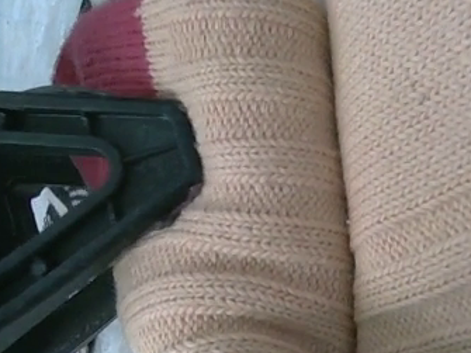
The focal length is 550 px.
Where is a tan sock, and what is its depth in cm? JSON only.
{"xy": [249, 291], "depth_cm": 8.3}
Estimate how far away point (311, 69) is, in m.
0.094
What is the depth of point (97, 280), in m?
0.136
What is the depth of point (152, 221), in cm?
8.8
